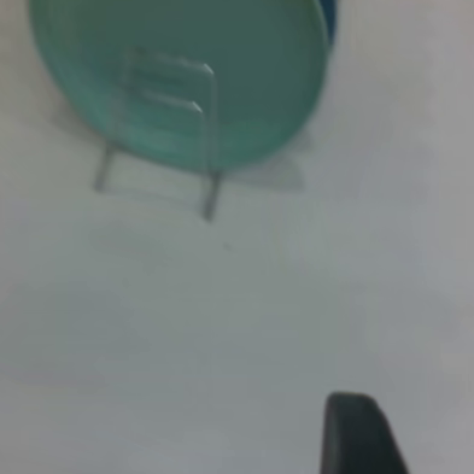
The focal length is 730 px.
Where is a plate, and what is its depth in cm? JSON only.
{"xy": [251, 22], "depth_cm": 47.9}
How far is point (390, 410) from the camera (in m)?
0.464
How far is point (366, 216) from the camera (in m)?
0.547
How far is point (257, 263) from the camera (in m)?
0.518
